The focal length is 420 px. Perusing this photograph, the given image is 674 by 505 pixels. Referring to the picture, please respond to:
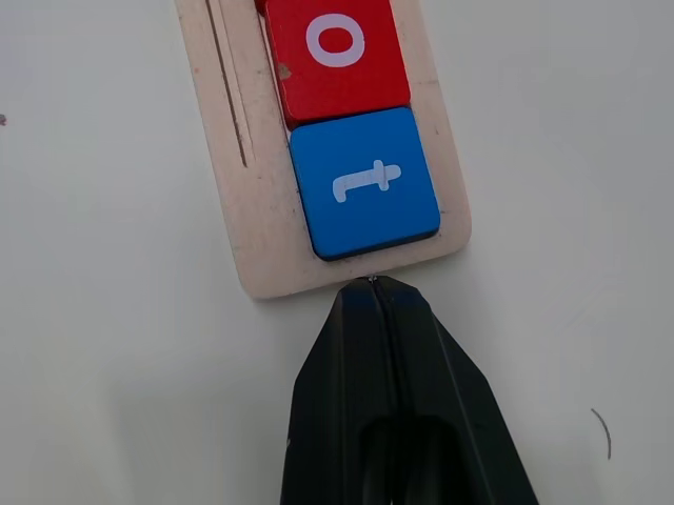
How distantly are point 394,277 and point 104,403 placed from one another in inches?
3.15

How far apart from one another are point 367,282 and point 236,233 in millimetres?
36

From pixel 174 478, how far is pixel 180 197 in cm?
7.1

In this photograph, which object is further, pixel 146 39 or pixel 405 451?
pixel 146 39

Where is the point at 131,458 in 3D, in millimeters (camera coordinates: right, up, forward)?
(-51, -52, 104)

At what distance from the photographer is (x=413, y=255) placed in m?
0.107

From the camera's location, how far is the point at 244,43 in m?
0.103

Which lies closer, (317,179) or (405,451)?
(405,451)

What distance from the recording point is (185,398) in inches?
4.15

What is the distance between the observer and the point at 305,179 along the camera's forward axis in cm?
9.6

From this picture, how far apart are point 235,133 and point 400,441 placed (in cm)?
7.8

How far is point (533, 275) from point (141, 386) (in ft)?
0.361

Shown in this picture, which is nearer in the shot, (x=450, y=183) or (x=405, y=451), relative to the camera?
(x=405, y=451)

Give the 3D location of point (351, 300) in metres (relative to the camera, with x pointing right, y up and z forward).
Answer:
(0.004, -0.009, 0.080)

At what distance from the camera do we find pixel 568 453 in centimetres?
11.8

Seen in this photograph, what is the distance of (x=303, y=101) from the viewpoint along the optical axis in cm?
9.8

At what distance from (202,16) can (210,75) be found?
1.5 cm

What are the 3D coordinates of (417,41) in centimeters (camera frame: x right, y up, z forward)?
(2.3, 5.7, 11.2)

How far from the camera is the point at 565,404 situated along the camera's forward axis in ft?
0.390

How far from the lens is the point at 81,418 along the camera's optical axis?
103 millimetres

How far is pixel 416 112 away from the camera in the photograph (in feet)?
0.361
